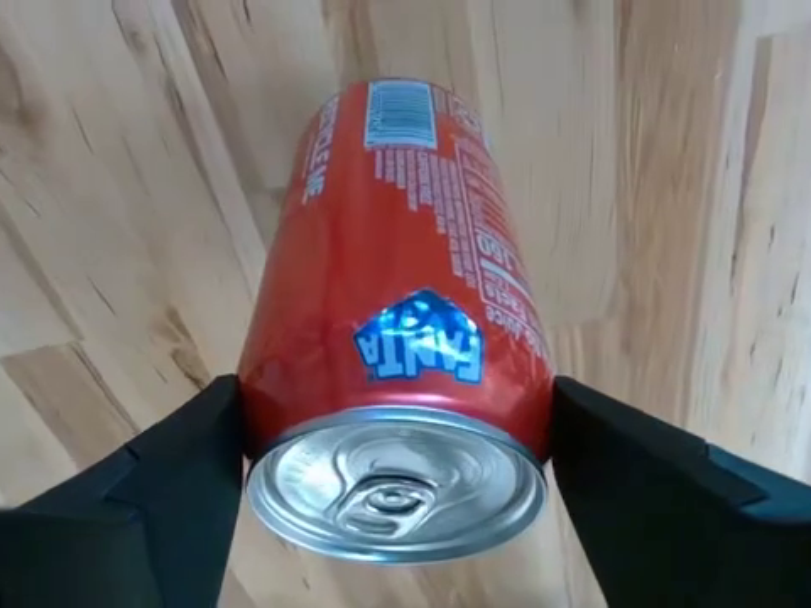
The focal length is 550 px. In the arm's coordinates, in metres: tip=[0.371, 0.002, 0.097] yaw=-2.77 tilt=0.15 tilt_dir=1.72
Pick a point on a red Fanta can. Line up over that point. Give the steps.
Red Fanta can: at (396, 304)
Going straight down, the gripper lands at: (408, 398)
Error right in the picture ≈ -0.004 m
Error up in the picture ≈ 0.025 m
Picture right, in the arm's axes = (cos(yaw), sin(yaw)) = (cos(-2.77), sin(-2.77)) = (-0.932, -0.363)
Picture up, in the arm's axes = (-sin(yaw), cos(yaw)) = (0.363, -0.932)
Move = error right × picture right + error up × picture up = -0.004 × (-0.932, -0.363) + 0.025 × (0.363, -0.932) = (0.013, -0.022) m
Goal = tip + move = (0.371, 0.002) + (0.013, -0.022) = (0.384, -0.020) m
Length of the move = √(0.013² + (-0.022)²) = 0.026 m
Lined up already (within 0.02 m)? 0.026 ≥ 0.02, so no
